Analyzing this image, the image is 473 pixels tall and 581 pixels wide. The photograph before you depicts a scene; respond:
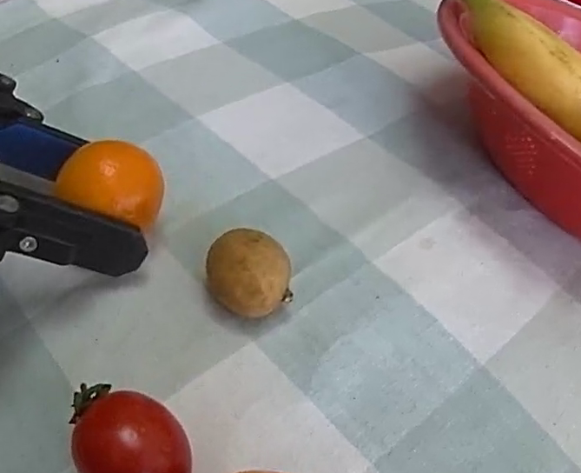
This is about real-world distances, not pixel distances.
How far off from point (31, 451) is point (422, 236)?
0.509 ft

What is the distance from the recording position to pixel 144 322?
6.46 inches

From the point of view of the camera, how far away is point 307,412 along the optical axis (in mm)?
148

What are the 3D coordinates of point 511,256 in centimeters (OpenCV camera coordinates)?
(8.7, 0.4, 20.0)

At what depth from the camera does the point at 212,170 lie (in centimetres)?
21.4

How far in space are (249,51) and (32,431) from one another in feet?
0.725

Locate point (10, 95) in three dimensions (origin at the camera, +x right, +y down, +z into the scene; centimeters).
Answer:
(-10.3, -6.0, 17.8)

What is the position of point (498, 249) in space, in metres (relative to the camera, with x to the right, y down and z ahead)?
(0.081, 0.002, 0.201)

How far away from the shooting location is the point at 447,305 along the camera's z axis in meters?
0.180

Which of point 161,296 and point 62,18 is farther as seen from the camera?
point 62,18

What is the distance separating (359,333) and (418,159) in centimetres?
9.8

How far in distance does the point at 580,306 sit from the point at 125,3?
31.3cm

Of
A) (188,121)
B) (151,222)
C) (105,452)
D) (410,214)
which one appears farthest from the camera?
(188,121)

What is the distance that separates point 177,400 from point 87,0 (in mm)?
298

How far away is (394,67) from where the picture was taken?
28.6 cm

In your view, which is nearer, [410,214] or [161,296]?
[161,296]

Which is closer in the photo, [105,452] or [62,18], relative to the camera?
[105,452]

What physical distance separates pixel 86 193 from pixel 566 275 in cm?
18.1

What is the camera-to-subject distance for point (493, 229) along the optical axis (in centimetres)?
20.8

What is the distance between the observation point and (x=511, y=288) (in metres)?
0.189

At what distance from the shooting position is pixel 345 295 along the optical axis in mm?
178

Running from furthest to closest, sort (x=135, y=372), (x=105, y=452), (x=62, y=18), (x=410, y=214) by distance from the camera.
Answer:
(x=62, y=18)
(x=410, y=214)
(x=135, y=372)
(x=105, y=452)

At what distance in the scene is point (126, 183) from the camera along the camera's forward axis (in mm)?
164
